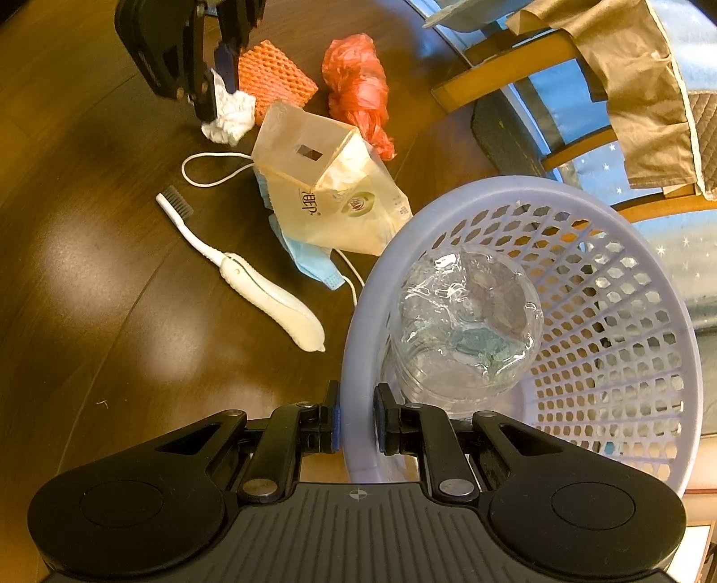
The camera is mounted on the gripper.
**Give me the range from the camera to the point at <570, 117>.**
26.9 in

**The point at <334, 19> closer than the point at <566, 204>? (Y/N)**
N

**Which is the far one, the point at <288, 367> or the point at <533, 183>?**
the point at <288, 367>

